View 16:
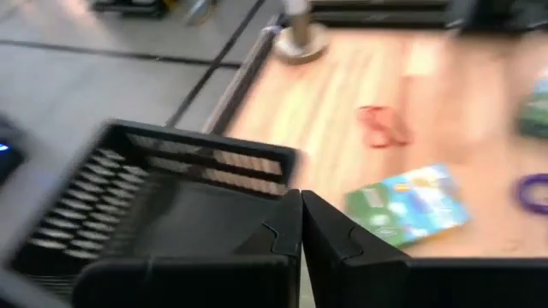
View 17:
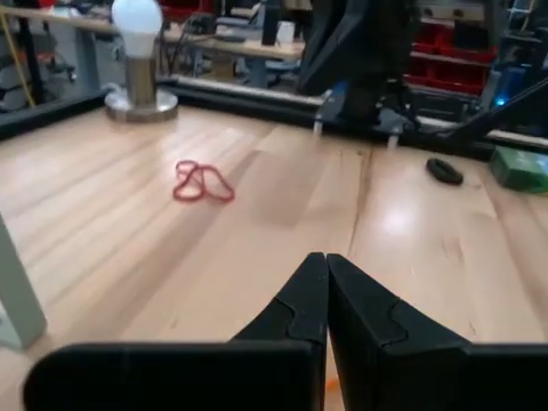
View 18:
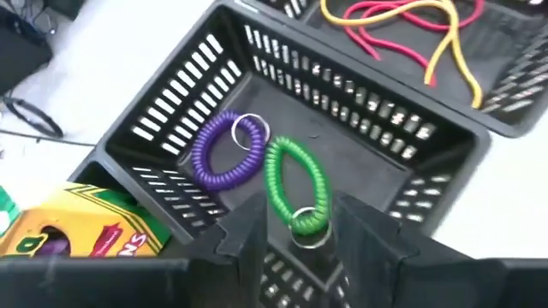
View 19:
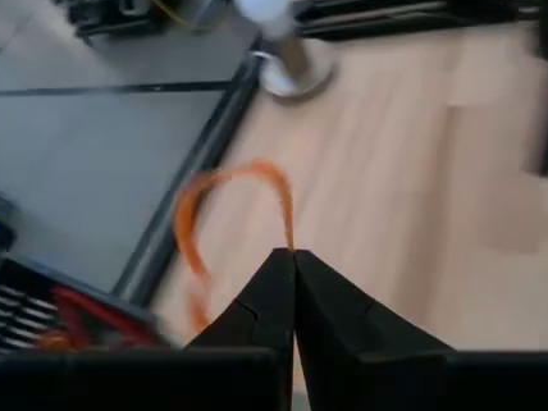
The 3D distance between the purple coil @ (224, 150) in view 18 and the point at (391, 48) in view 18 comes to 13.0 cm.
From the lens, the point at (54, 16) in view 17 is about 193.9 cm away.
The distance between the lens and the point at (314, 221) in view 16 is 7.8 cm.
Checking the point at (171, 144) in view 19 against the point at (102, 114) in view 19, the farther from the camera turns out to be the point at (102, 114) in view 19.
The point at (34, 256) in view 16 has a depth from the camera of 16.9 cm.
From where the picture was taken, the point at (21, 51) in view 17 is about 237.1 cm away.
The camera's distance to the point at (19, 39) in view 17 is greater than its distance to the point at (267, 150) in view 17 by 187.0 cm.
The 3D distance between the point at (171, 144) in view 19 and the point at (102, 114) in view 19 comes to 78.8 cm.
